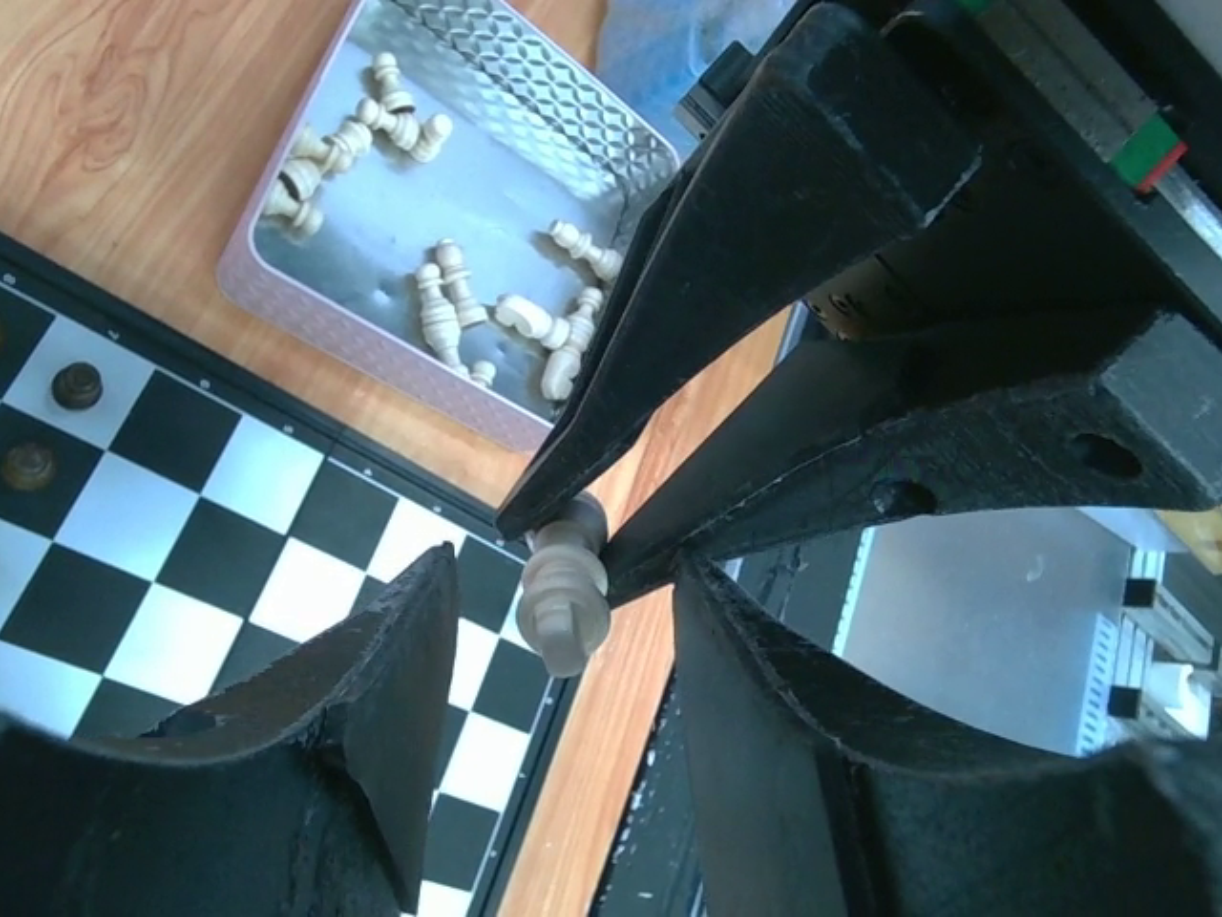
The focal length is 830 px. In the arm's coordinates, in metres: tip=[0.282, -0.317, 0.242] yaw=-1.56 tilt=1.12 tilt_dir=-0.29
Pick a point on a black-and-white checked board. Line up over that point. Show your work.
Black-and-white checked board: at (222, 524)
Going straight down, the gripper lands at: (564, 562)
Error right in the picture ≈ -0.023 m
Error up in the picture ≈ 0.017 m
Picture right, in the arm's axes = (cos(yaw), sin(yaw)) = (cos(-1.56), sin(-1.56)) = (0.011, -1.000)
Picture up, in the arm's axes = (-sin(yaw), cos(yaw)) = (1.000, 0.011)
Move = error right × picture right + error up × picture up = -0.023 × (0.011, -1.000) + 0.017 × (1.000, 0.011) = (0.017, 0.023) m
Goal = tip + move = (0.282, -0.317) + (0.017, 0.023) = (0.299, -0.294) m
Length of the move = √(0.017² + 0.023²) = 0.029 m
Lined up to begin with (within 0.02 m)? 0.029 ≥ 0.02, so no
